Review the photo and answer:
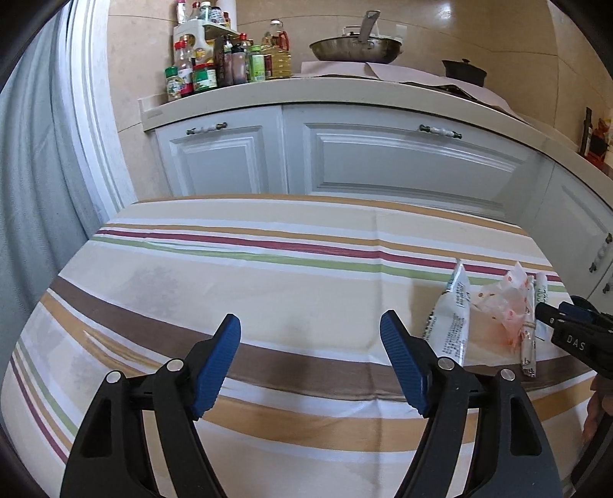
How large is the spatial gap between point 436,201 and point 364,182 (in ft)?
0.746

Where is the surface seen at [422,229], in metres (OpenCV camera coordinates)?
(0.142, -0.035, 0.271)

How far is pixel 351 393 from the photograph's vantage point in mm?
134

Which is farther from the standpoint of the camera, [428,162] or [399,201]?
[399,201]

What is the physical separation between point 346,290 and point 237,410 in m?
0.132

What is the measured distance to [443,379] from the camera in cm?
6.3

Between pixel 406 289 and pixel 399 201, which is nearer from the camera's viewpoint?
pixel 406 289

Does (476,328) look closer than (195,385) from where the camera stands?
No

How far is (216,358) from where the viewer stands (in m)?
0.082

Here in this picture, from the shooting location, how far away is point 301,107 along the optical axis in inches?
18.62

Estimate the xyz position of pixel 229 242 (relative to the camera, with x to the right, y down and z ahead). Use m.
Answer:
(-0.092, -0.017, 0.257)

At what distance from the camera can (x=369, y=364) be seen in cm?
14.9

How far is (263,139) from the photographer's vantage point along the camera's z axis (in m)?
0.529

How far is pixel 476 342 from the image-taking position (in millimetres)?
151

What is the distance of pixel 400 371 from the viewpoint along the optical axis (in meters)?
0.085

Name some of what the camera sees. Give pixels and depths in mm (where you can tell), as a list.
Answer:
- curtain [34, 191]
- white sachet [453, 310]: 149 mm
- orange bag [505, 310]: 137 mm
- wok [356, 46]
- pot [464, 71]

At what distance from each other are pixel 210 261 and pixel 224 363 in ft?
0.543

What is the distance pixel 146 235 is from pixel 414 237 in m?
0.359
